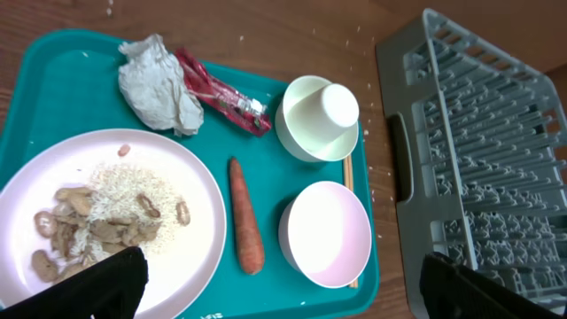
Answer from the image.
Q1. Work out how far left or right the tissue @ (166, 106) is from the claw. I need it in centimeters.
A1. left by 12.3 cm

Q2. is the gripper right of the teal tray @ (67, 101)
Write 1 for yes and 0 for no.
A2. 1

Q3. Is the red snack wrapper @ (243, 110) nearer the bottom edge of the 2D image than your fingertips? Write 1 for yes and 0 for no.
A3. 0

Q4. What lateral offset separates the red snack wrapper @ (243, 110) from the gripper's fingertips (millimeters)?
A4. left by 48 mm

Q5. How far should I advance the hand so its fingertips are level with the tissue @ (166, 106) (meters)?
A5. ~0.222 m

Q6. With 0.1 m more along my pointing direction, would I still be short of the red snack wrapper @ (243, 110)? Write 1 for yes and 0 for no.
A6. 1

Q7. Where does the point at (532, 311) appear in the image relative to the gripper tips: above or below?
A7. below

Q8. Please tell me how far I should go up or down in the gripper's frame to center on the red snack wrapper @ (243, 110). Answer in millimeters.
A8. down by 23 mm

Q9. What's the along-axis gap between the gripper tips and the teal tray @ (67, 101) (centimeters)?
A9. ~20.6 cm

